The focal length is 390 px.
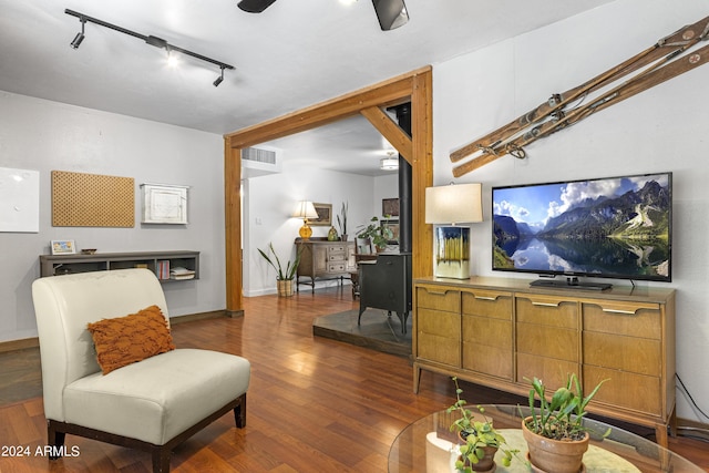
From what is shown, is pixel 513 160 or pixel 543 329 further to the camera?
pixel 513 160

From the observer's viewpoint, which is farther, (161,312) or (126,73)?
(126,73)

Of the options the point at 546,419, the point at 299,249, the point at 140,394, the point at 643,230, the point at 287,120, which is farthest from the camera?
the point at 299,249

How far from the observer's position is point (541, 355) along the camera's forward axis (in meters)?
2.26

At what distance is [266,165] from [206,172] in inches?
46.4

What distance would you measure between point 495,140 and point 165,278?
403cm

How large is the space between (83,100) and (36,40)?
54.4 inches

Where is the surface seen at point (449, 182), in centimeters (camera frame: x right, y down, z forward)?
(78, -45, 323)

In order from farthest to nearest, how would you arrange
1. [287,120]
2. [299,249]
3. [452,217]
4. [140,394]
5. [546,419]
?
[299,249], [287,120], [452,217], [140,394], [546,419]

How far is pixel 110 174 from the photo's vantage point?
4.61m

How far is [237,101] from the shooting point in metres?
4.20

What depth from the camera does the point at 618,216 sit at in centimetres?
226

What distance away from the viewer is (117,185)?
4652mm

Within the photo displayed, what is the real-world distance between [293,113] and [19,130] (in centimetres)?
277

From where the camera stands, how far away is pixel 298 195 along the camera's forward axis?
7.89 meters

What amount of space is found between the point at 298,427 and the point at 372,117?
2750 millimetres

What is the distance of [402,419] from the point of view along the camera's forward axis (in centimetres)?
241

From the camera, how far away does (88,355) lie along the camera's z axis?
2.00 meters

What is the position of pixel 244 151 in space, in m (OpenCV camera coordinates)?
(-1.71, -1.33, 6.12)

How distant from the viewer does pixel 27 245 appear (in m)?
4.05

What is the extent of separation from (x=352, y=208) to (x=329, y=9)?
6477 mm

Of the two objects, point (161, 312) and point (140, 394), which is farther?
point (161, 312)

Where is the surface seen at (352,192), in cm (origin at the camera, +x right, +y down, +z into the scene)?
(-4, -101, 893)
